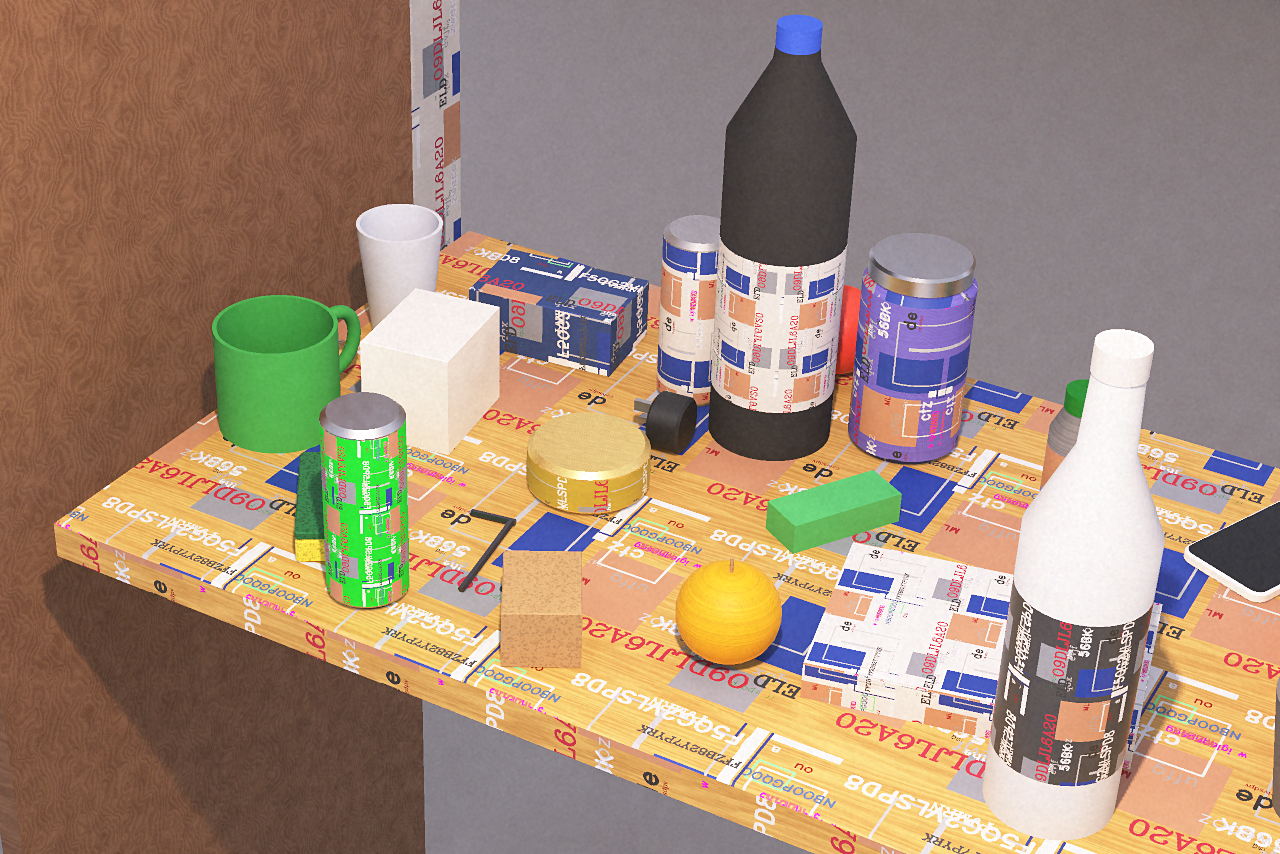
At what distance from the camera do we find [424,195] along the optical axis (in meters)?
3.136

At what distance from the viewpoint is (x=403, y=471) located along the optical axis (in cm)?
141.9

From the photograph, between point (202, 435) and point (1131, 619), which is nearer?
point (1131, 619)

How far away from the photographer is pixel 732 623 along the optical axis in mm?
1385

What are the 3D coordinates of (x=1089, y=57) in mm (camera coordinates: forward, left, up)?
(4324, -846, 696)

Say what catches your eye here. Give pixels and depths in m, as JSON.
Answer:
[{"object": "can", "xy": [365, 499], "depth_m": 1.409}]

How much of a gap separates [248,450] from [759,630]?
42.4cm

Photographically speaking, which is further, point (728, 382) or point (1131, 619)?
point (728, 382)

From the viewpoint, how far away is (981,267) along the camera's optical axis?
3.580 meters

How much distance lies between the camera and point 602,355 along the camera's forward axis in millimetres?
1707

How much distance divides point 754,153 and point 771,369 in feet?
0.525

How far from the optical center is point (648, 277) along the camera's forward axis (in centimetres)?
351.3

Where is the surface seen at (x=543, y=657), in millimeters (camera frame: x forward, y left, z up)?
(1408, 59, -141)

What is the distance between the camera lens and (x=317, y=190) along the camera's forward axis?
5.933 ft

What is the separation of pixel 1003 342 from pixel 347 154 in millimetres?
1731

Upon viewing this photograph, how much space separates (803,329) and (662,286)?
5.04 inches

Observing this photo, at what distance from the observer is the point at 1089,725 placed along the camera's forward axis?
4.108 ft
